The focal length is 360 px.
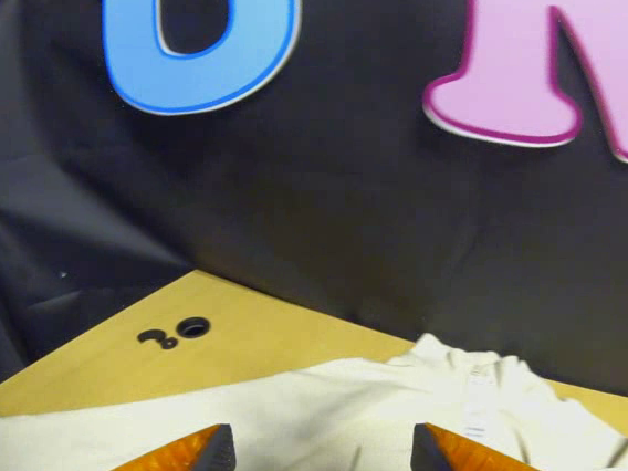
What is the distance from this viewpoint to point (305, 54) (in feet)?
0.934

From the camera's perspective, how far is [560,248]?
0.939ft

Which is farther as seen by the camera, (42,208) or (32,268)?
(32,268)

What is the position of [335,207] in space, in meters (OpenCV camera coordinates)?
(0.024, -0.036, 0.392)

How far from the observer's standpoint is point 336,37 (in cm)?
26.4

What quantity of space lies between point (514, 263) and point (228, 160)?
346 mm

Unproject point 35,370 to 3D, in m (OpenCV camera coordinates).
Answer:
(-0.417, 0.210, 0.367)

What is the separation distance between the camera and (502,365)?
15.49 inches

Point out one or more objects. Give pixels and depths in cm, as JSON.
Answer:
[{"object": "cream garment", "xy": [321, 448], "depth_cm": 29.3}]

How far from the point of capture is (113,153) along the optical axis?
0.429 metres

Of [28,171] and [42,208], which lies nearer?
[28,171]

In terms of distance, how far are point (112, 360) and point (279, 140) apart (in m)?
0.407

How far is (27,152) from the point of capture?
434mm

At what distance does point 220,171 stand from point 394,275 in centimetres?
25.7

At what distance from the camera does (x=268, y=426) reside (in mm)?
329

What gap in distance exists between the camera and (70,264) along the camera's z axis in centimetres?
63.9

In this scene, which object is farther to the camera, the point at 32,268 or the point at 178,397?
the point at 32,268

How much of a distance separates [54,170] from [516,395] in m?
0.799
